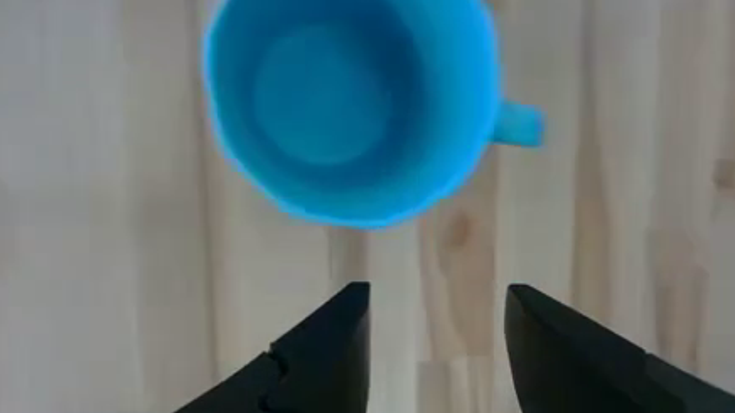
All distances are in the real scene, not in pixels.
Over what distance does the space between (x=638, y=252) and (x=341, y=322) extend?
26.4 centimetres

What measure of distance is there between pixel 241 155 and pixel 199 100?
92mm

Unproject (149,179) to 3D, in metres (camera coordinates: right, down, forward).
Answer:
(-0.094, -0.012, 0.240)

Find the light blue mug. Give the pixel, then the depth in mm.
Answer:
[349, 71], 246 mm

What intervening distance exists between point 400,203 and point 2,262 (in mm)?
175

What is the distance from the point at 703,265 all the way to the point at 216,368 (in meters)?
0.275

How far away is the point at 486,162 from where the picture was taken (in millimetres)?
271

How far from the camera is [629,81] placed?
282 millimetres

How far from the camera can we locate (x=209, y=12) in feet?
0.772

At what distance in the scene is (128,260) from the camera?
0.243m

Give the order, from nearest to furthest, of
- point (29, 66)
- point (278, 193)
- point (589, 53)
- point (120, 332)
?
point (278, 193) < point (29, 66) < point (120, 332) < point (589, 53)

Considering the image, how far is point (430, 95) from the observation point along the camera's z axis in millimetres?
210

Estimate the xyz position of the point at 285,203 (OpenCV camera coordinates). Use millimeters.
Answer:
(-23, -1, 158)

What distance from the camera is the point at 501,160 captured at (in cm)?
27.3

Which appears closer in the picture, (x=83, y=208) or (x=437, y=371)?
(x=83, y=208)

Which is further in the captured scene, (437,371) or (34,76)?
(437,371)

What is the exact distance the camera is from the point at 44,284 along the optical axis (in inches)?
9.35

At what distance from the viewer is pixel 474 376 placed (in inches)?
11.35
